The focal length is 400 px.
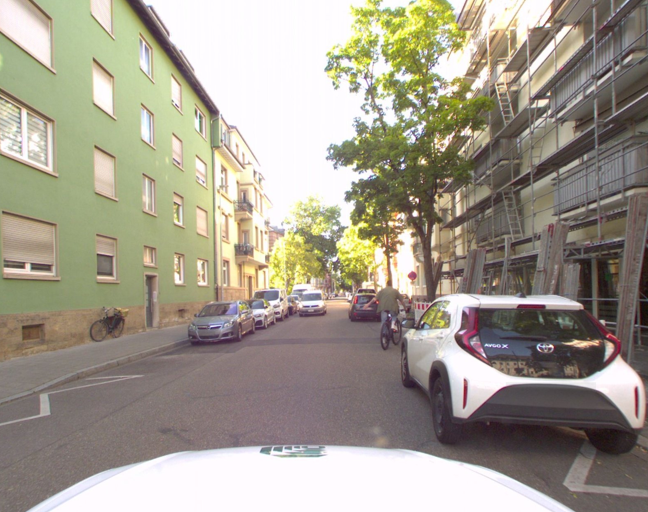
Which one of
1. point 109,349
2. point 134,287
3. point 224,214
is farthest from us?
point 224,214

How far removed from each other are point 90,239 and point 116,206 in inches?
84.1

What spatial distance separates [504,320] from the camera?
4013 mm

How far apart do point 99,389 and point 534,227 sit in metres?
12.2

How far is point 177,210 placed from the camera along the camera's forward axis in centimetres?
2081

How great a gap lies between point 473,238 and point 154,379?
18576mm

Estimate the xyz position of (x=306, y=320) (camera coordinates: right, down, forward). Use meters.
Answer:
(-1.12, 3.68, 22.48)

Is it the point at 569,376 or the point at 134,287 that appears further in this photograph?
the point at 134,287

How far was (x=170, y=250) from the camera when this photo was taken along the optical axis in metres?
18.6

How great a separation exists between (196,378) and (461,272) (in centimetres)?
1425

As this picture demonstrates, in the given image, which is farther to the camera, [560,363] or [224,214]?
[224,214]

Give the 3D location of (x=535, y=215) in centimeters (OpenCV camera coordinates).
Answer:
(737, -135, 1517)

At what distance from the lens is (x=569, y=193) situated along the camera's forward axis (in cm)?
1158

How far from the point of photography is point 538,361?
12.3 ft

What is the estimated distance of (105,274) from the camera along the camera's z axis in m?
13.3

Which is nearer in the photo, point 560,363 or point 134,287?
point 560,363

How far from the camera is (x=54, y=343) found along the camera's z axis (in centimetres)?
1045

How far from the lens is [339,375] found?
7242 mm

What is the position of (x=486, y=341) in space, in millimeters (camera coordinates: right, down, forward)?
(1506, 808, 3874)

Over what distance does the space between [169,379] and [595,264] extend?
1155cm

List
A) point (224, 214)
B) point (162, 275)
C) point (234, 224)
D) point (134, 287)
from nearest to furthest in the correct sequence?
1. point (134, 287)
2. point (162, 275)
3. point (224, 214)
4. point (234, 224)

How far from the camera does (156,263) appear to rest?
17198 mm

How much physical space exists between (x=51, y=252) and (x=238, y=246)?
20.3 meters
